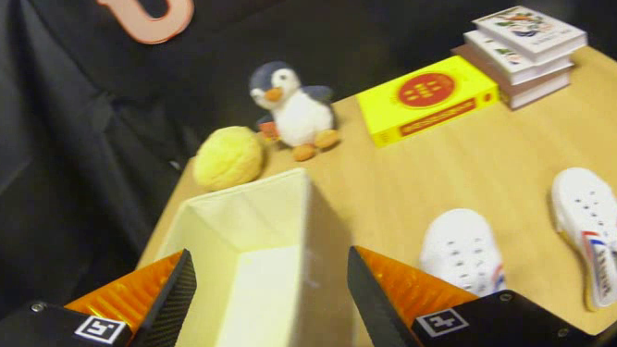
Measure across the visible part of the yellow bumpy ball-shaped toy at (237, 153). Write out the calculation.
Real size ~ 15.8 cm
Edges: (194, 166), (261, 147)
Size in pixels = sqrt((261 - 194)**2 + (166 - 147)**2) = 70 px
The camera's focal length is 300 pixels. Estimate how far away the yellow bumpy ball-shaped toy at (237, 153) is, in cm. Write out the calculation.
Depth = focal length * real size / size in pixels = 300 * 15.8 / 70 = 67.7 cm
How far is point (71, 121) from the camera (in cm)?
90.6
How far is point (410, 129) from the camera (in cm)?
51.6
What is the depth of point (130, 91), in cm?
100.4
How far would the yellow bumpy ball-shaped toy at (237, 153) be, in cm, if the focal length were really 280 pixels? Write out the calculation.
Depth = focal length * real size / size in pixels = 280 * 15.8 / 70 = 63.2 cm
